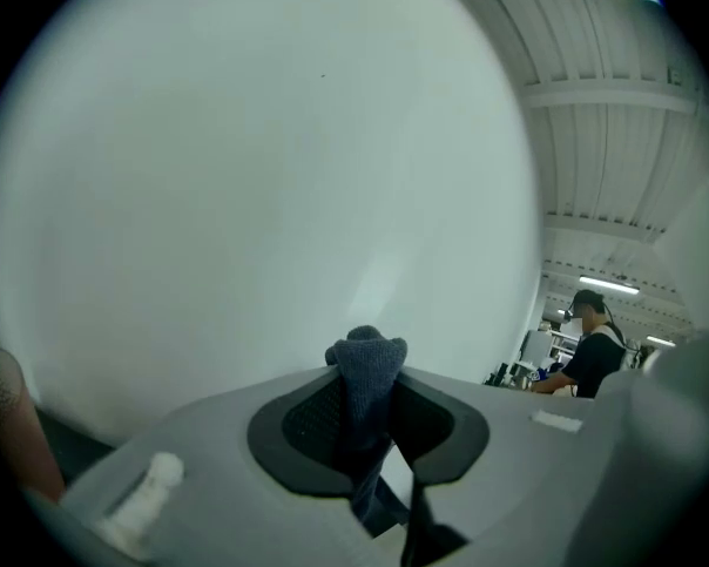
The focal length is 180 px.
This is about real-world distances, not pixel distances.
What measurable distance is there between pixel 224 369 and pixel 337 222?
0.15m

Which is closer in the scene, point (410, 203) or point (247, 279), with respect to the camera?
point (247, 279)

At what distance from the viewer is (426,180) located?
0.19 metres

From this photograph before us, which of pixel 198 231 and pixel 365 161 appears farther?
pixel 365 161

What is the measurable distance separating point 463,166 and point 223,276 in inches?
13.65

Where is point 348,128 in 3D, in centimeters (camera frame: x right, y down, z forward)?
(-0.6, -13.1, 12.1)

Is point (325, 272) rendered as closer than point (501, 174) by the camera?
Yes

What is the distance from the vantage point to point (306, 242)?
12.8cm

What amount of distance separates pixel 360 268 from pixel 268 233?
8.4 cm

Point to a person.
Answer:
(586, 351)

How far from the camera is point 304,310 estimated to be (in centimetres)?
13.9

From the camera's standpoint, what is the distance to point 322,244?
0.444 ft

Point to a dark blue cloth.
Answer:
[365,368]

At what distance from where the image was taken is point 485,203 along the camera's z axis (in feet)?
0.97

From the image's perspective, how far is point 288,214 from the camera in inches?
4.56

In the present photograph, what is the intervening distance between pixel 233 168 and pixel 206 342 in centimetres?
11.8

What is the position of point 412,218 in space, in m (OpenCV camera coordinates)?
(0.065, -0.072, 0.186)

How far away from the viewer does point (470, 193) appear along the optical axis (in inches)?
10.03

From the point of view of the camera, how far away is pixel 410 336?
0.23 metres
